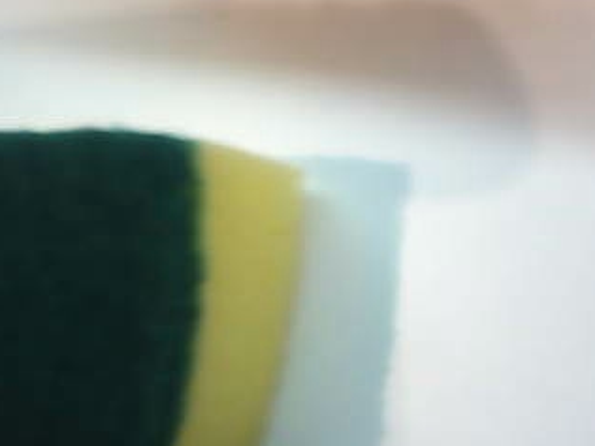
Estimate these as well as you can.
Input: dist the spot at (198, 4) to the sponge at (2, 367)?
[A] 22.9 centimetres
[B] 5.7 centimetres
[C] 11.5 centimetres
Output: B
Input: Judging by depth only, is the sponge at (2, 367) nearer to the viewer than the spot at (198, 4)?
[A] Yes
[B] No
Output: A
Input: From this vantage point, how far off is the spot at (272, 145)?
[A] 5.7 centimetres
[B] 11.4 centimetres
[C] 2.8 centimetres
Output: B
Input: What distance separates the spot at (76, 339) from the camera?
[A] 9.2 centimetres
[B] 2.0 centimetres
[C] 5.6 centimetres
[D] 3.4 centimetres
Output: A
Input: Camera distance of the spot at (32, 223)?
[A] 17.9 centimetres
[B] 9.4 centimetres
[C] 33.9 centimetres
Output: B
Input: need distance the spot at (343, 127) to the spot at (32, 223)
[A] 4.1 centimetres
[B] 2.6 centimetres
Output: A
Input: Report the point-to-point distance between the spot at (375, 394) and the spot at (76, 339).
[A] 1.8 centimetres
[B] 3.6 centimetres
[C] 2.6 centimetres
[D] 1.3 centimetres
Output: B
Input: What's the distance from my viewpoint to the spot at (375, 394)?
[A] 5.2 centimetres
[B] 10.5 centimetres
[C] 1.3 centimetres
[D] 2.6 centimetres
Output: B
